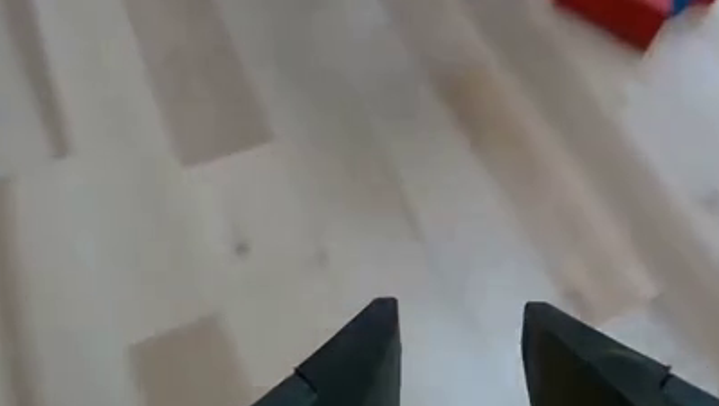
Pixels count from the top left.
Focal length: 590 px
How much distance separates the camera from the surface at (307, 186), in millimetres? Close to 280mm.
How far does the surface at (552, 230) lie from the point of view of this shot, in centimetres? Roughly 27.1cm.
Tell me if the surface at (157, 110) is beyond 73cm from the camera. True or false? false
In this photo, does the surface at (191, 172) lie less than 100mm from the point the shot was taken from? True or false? false
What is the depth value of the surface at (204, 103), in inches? 12.0in, roughly.
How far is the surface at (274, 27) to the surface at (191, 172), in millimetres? Best guess: 101mm.
